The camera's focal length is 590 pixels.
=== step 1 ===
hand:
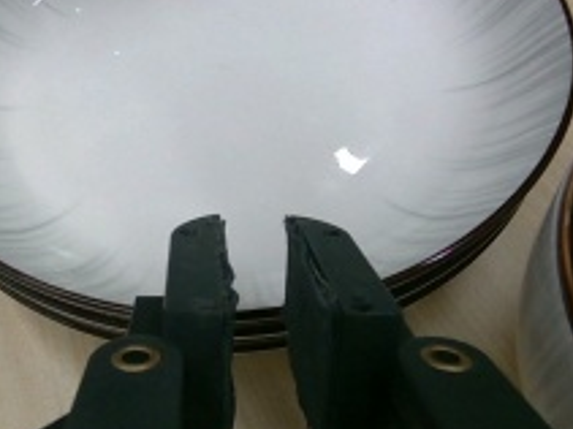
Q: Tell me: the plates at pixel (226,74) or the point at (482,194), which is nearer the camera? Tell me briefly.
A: Closer: the point at (482,194)
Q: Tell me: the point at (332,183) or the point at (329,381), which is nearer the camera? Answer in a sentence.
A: The point at (329,381) is closer.
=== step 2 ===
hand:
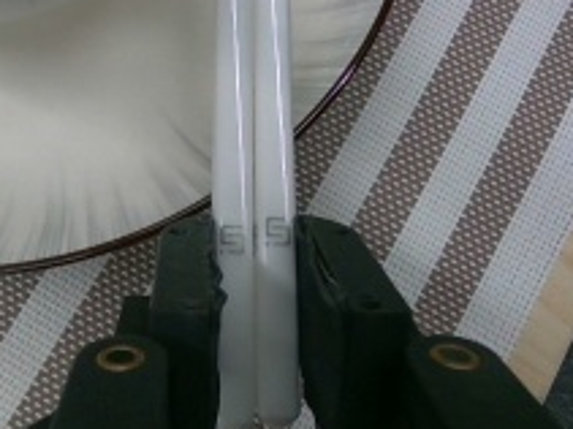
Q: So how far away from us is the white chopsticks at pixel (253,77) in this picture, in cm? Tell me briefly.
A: 9.3 centimeters or so.
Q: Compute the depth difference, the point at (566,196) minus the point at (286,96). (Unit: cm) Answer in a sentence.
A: It's 6.3 centimeters farther away.
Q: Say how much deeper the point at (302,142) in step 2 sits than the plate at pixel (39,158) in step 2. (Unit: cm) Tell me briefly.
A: Around 2.1 centimeters, I think.
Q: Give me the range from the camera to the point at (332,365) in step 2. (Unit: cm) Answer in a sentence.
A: It's roughly 7.9 centimeters from the lens.
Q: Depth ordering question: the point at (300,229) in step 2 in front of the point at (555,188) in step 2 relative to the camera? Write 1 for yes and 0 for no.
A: 1
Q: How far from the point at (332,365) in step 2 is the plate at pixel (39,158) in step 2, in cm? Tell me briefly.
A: About 8.4 centimeters.
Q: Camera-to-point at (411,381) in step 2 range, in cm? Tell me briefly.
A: Looks like 7.1 centimeters.
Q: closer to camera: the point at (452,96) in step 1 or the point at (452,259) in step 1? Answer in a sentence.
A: The point at (452,259) in step 1 is the nearer one.
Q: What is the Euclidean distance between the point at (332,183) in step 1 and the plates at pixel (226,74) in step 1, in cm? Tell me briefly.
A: Somewhere around 5.4 centimeters.
